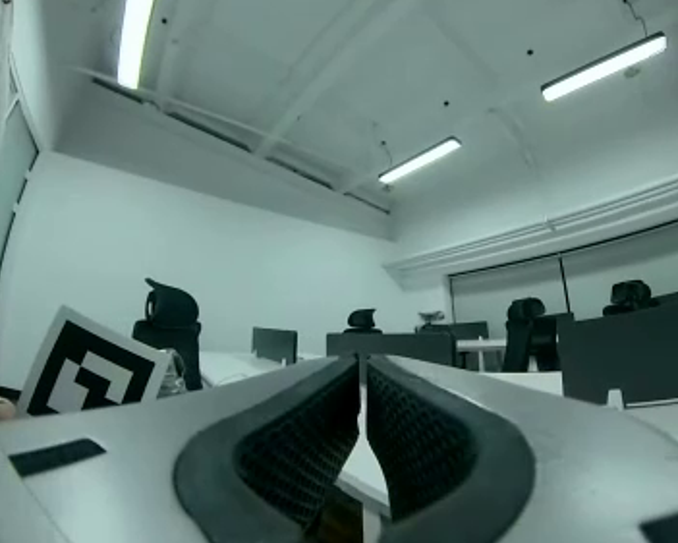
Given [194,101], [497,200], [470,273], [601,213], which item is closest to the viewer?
[601,213]

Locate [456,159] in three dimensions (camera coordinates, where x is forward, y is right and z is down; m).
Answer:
(3.477, 1.571, -1.446)

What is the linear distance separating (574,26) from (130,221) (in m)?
4.505

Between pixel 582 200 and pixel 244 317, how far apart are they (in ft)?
12.560

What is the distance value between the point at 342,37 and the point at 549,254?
11.088ft

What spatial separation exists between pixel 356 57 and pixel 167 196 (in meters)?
2.318

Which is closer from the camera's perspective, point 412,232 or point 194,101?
point 194,101

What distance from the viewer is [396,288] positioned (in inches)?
174.62

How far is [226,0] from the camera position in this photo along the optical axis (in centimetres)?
169.9

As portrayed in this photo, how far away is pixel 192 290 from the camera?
2.781m

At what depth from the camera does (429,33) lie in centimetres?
188.7

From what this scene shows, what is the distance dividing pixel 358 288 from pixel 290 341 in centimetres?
218.6

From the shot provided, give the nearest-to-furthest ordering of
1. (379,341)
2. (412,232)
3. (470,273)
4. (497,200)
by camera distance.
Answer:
(379,341) < (497,200) < (470,273) < (412,232)

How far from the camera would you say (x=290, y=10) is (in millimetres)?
1793

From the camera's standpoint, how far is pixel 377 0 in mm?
1629

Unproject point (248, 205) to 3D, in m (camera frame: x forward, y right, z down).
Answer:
(3.265, -1.062, -0.733)

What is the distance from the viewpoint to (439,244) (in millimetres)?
4003

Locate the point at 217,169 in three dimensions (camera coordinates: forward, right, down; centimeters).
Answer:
(310.4, -142.6, -113.0)

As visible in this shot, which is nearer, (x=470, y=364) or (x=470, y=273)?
(x=470, y=364)

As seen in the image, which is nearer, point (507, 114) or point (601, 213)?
point (601, 213)

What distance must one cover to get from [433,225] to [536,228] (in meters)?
1.525

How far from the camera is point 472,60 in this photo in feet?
6.858

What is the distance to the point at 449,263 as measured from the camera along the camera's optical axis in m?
3.912
